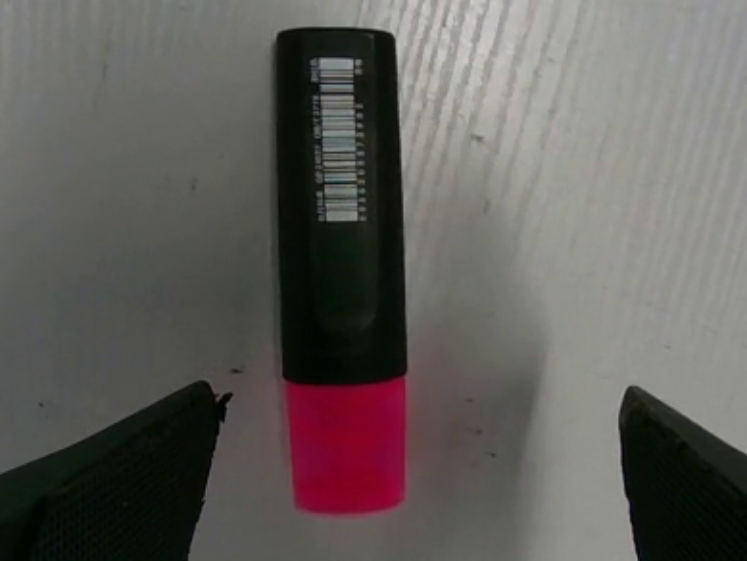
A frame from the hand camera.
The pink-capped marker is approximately 26 millimetres in width.
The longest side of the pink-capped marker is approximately 104 millimetres.
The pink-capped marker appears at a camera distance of 149 millimetres.
